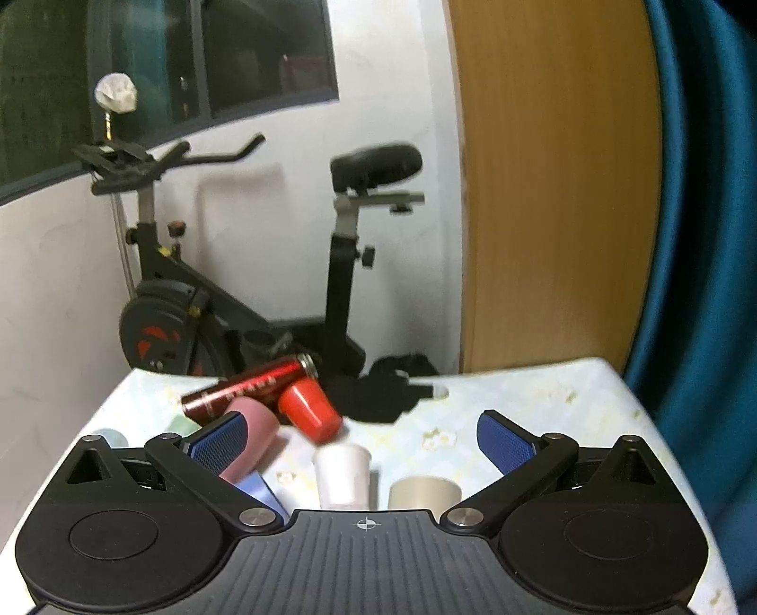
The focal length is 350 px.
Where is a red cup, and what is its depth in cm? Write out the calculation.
Position in the image: (310, 409)
Endpoints: (293, 425), (329, 400)
Apparent span = √((329 - 293)² + (425 - 400)²) = 44 px
Actual span ≈ 5.5 cm
Distance from the camera = focal length · actual span / apparent span = 350 · 5.5 / 44 = 43.8 cm
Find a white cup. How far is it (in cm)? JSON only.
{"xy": [344, 476], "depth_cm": 32.3}
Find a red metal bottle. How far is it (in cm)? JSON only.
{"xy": [251, 386], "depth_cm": 45.2}
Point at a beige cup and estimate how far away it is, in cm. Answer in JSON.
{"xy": [425, 492], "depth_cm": 27.8}
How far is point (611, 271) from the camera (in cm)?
42.5
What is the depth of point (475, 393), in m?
0.484
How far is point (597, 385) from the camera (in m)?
0.452
